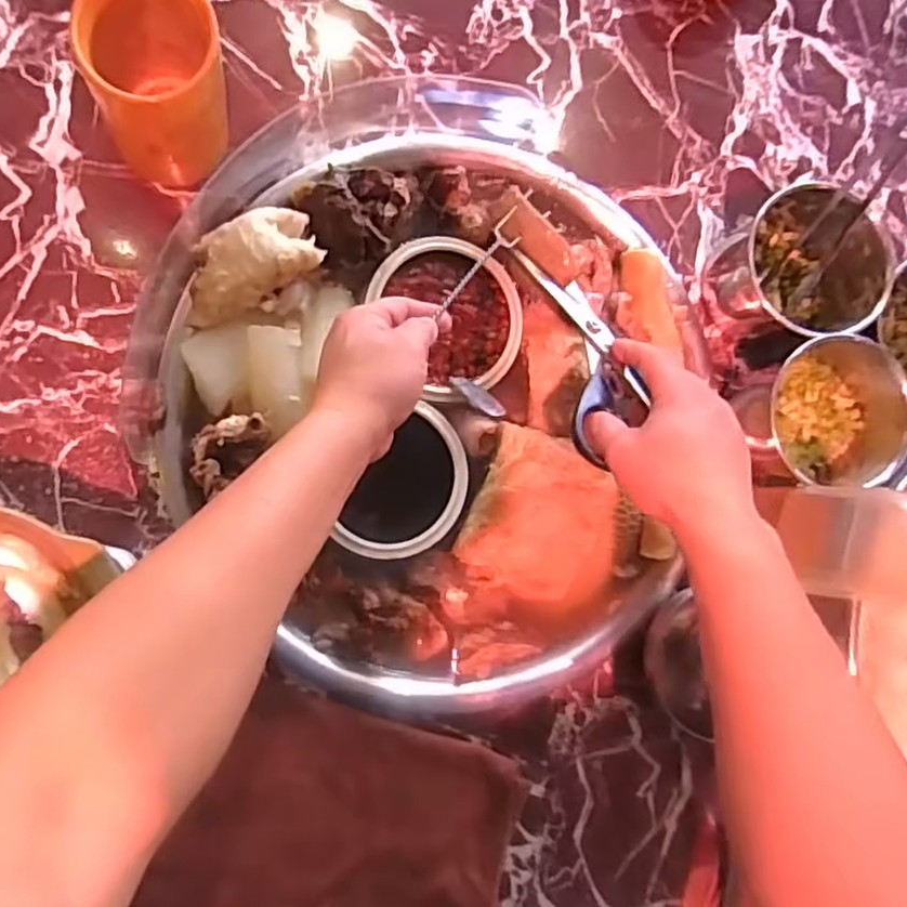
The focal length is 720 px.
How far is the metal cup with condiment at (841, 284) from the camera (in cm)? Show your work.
Edges: (705, 266), (896, 266)
True span ≈ 15.3 cm
Span in pixels = 896 - 705 = 191 px
Depth = focal length × true span / span in pixels = 720 × 15.3 / 191 = 57.7 cm
